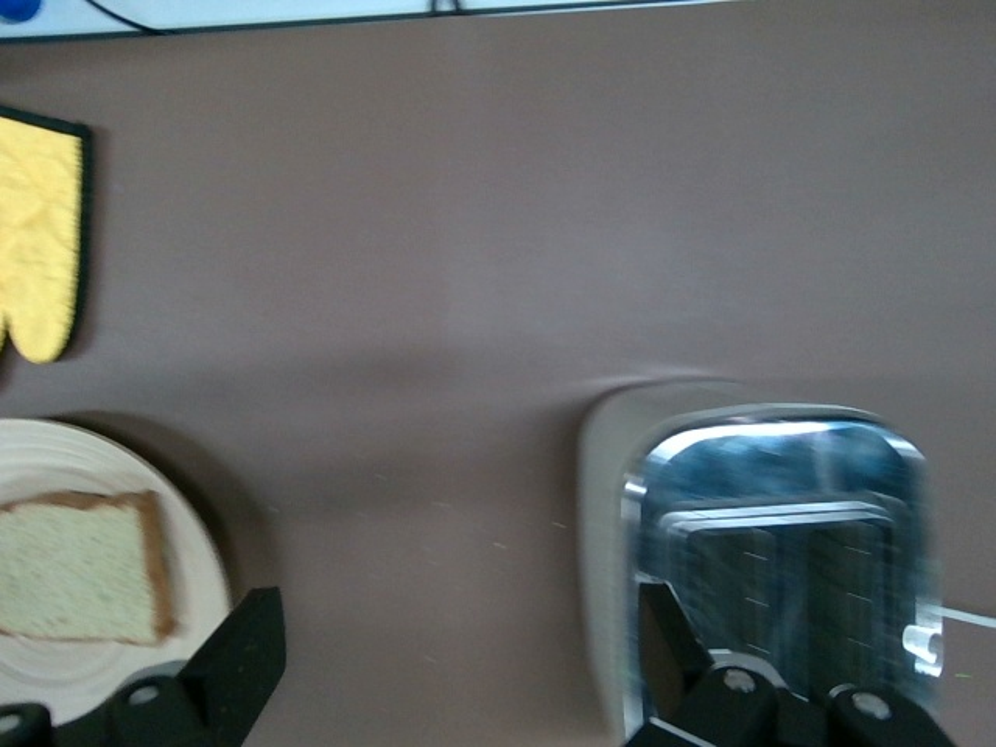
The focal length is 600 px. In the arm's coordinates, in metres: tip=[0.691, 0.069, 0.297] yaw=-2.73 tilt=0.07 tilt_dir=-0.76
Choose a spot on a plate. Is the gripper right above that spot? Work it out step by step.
Plate: pixel (47, 458)
Going straight down, the gripper lands at: (494, 432)
Error right in the image ~ -0.331 m
Error up in the image ~ -0.013 m
Image right, in the arm's axes = (cos(yaw), sin(yaw)) = (cos(-2.73), sin(-2.73)) = (-0.916, -0.400)
Image up, in the arm's axes = (-sin(yaw), cos(yaw)) = (0.400, -0.916)
Move = error right * image right + error up * image up = -0.331 * (-0.916, -0.400) + (-0.013) * (0.400, -0.916) = (0.298, 0.144) m
Goal = tip + move = (0.691, 0.069) + (0.298, 0.144) = (0.989, 0.213) m
Length of the move = sqrt(0.298**2 + 0.144**2) = 0.331 m
Lined up (within 0.02 m)? 0.331 >= 0.02, so no
